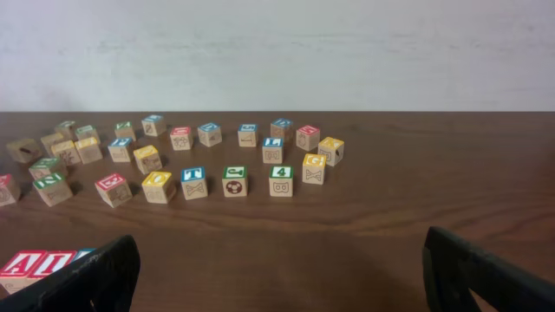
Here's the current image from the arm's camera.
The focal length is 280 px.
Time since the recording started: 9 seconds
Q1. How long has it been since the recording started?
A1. It has been 9 seconds since the recording started.

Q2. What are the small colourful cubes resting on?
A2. They are resting on a dark brown surface that looks like a tabletop.

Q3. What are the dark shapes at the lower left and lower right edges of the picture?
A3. They look like the black fingers of the gripper.

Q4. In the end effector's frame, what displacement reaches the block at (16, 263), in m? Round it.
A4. left by 0.24 m, down by 0.13 m, forward by 0.12 m

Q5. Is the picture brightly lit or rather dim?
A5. The picture is rather dim, with muted colours.

